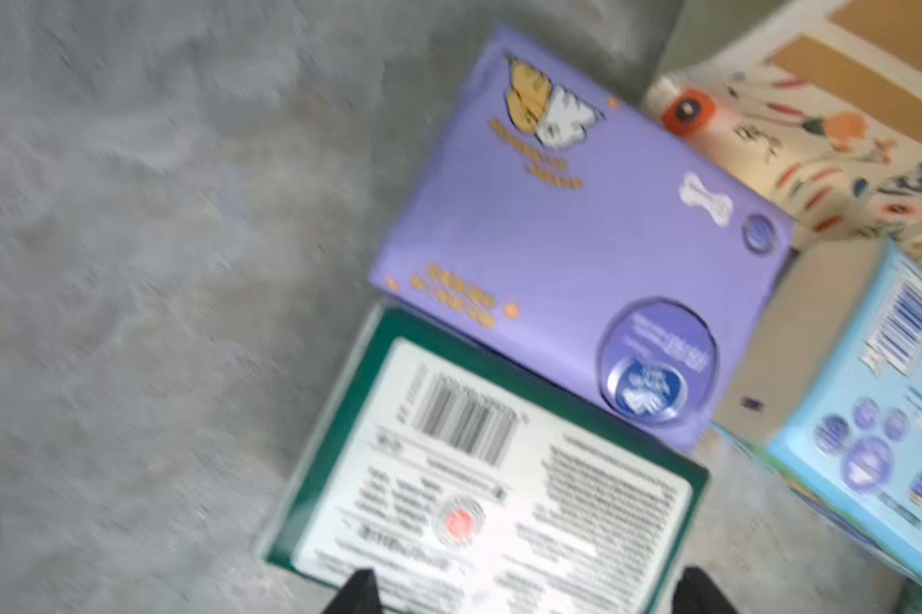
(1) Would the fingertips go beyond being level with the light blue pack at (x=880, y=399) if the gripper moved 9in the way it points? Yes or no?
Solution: Yes.
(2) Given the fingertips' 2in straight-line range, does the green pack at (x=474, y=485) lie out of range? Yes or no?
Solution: Yes.
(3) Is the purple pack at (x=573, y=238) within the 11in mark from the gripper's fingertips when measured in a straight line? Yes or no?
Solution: Yes.
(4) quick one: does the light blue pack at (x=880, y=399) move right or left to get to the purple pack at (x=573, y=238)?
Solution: left
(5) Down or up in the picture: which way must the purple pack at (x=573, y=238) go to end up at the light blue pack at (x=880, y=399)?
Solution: down
